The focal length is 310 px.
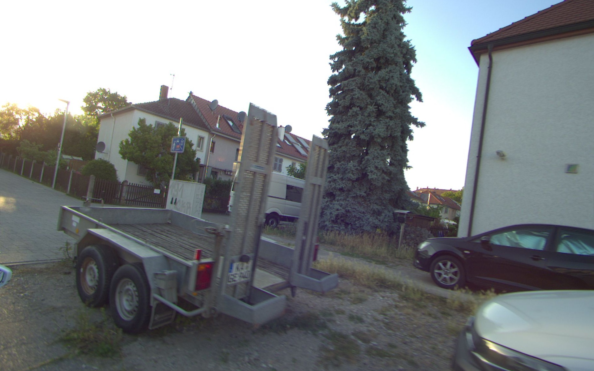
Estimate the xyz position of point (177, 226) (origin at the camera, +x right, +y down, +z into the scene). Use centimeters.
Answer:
(-220, 57, 556)

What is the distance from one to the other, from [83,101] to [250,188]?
58678 millimetres

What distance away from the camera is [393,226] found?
10256mm

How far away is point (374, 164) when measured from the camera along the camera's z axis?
10.5 meters

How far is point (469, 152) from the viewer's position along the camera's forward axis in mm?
8488

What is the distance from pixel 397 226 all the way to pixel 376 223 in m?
1.39

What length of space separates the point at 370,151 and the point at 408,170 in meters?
2.02

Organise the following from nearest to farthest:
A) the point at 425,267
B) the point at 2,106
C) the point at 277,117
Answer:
the point at 277,117
the point at 425,267
the point at 2,106

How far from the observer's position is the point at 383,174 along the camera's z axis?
10.5m

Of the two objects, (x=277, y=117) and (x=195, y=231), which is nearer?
(x=277, y=117)

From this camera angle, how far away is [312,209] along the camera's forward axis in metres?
3.94

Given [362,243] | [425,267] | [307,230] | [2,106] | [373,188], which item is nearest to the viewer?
[307,230]

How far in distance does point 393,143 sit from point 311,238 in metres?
8.21

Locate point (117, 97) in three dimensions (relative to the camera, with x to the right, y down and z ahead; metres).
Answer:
(-29.62, -15.24, 50.03)

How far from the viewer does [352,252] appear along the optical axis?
9227mm

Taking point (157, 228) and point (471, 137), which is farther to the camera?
point (471, 137)

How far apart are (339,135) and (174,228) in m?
8.37

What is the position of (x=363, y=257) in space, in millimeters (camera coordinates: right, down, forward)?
(1856, 1722, 8617)

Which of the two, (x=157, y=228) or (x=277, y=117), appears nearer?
(x=277, y=117)

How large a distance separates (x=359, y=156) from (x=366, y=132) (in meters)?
0.96

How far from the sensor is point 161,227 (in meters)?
5.42

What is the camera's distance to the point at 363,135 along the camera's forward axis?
10.8 meters

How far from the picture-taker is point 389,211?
10.9 m
